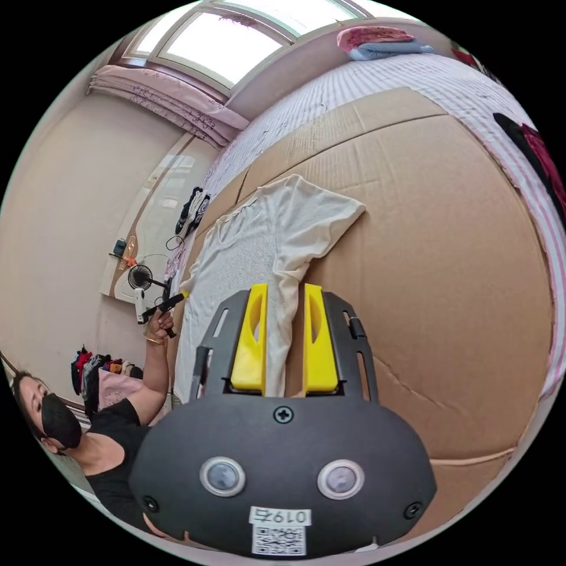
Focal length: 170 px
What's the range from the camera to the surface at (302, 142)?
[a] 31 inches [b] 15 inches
b

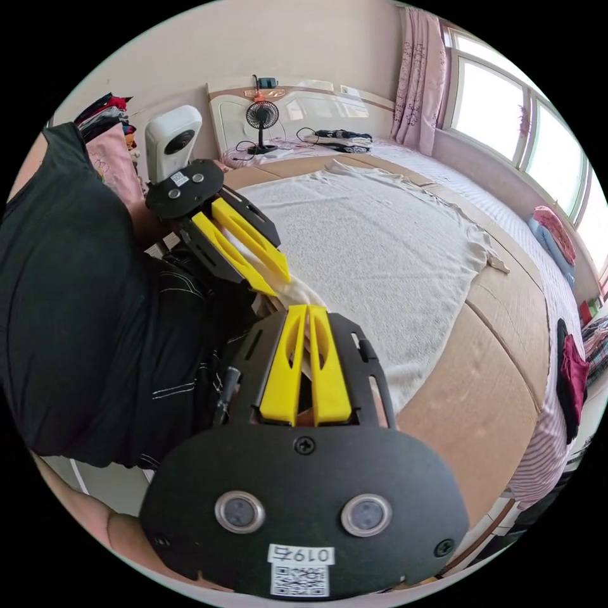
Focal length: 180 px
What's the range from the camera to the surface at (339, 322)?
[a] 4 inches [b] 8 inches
a

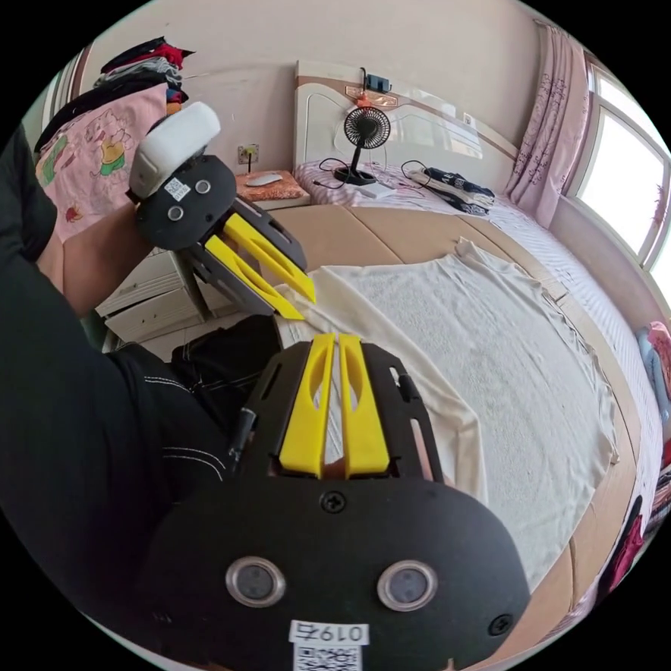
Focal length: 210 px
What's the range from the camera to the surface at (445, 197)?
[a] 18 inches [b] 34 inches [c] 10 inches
b

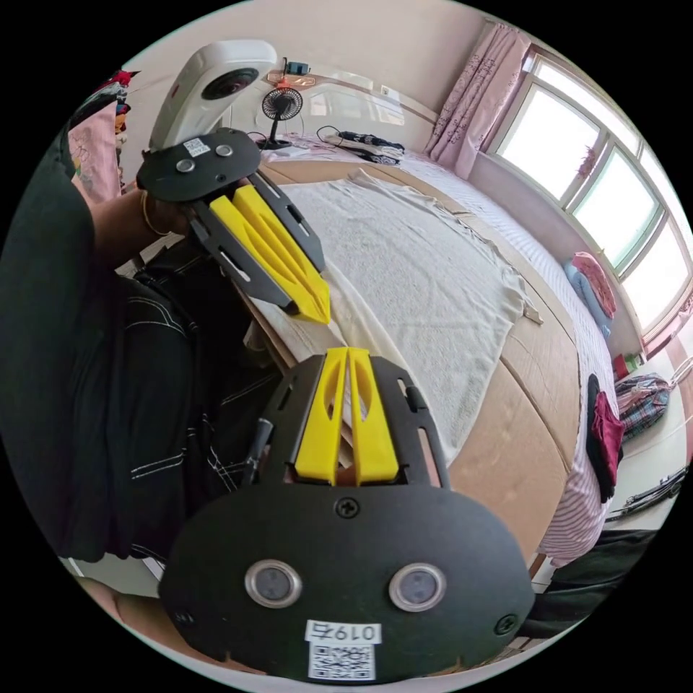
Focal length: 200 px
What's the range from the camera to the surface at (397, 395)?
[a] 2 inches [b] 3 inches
b

